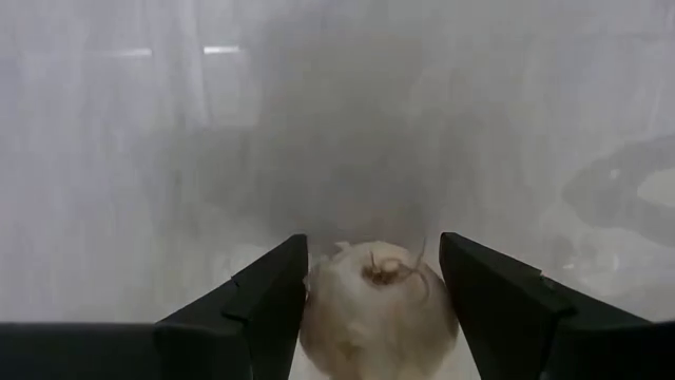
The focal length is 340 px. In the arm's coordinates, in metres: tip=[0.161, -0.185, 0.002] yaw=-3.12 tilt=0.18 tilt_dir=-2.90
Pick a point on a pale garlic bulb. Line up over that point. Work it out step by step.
Pale garlic bulb: at (379, 307)
Where the gripper would land: (371, 253)
Error right in the picture ≈ -0.005 m, ignoring height (the point only appears right of the landing spot because of the viewpoint)
Error up in the picture ≈ -0.003 m
Picture right, in the arm's axes = (cos(yaw), sin(yaw)) = (cos(-3.12), sin(-3.12)) = (-1.000, -0.022)
Picture up, in the arm's axes = (-sin(yaw), cos(yaw)) = (0.022, -1.000)
Move = error right * picture right + error up * picture up = -0.005 * (-1.000, -0.022) + (-0.003) * (0.022, -1.000) = (0.005, 0.003) m
New position = tip + move = (0.161, -0.185) + (0.005, 0.003) = (0.166, -0.182) m
Length of the move = sqrt(0.005^2 + 0.003^2) = 0.006 m
Lined up before the move (within 0.02 m)? 0.006 < 0.02, so yes
